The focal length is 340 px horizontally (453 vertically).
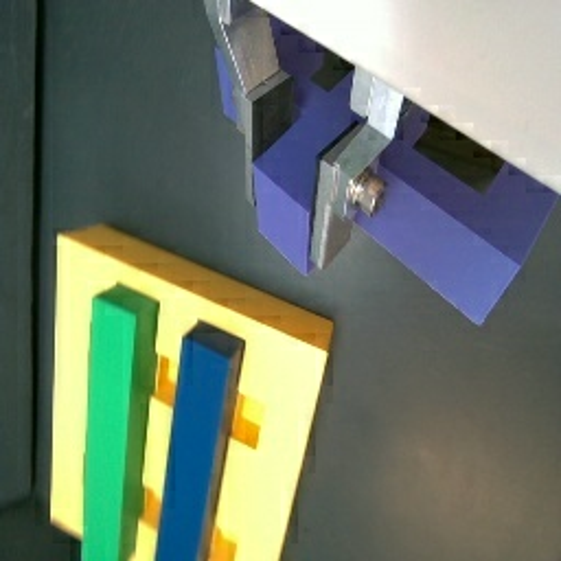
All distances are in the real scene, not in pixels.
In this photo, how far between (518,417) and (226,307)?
24.1cm

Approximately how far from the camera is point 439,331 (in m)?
0.275

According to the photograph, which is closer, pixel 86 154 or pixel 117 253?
pixel 117 253

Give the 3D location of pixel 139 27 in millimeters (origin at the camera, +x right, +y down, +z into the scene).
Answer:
(-114, -163, 288)

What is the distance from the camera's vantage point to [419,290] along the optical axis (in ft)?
0.895

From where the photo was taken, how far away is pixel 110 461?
0.916ft

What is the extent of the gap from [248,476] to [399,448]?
0.134m

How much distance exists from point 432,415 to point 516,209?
19.5 cm

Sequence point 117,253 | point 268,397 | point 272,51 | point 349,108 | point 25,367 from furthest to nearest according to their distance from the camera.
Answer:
point 25,367, point 117,253, point 268,397, point 349,108, point 272,51

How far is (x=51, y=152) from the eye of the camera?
333 mm

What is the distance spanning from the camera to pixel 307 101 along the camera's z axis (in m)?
0.164

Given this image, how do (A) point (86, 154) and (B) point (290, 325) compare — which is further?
(A) point (86, 154)

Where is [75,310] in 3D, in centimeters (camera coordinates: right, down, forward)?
(-17.0, 1.8, 29.3)

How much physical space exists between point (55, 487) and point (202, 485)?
7.44 inches

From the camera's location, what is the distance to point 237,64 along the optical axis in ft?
0.417

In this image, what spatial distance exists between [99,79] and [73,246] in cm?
11.8

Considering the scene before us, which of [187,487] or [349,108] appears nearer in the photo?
[349,108]

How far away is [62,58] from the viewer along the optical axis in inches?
12.25

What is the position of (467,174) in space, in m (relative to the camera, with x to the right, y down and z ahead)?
(0.138, -0.058, 0.242)

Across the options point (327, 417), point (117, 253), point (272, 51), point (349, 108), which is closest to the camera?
point (272, 51)

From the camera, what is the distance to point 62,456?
1.088 ft

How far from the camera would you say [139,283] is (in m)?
0.272

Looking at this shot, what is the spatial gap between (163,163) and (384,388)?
0.804 ft
